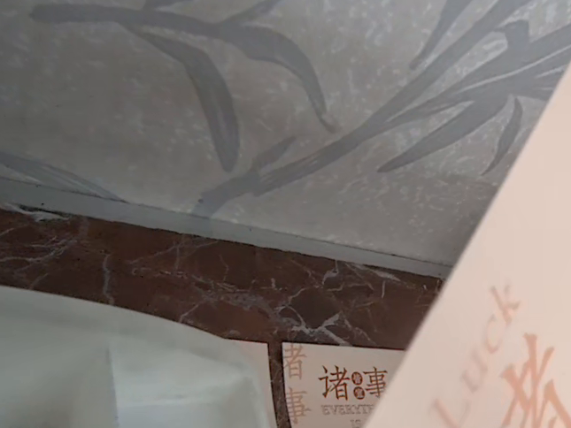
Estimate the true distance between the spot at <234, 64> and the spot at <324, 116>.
Roughly 8.4 centimetres in a straight line.

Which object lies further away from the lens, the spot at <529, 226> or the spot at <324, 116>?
The spot at <324, 116>, by depth.

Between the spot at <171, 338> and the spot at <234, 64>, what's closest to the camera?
Should be the spot at <171, 338>.

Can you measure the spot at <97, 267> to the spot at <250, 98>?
16.5 centimetres or so.

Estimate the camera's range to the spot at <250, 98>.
51.6 centimetres, roughly.

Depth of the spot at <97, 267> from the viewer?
51.1 centimetres from the camera.

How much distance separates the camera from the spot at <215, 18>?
Close to 46.2 centimetres.

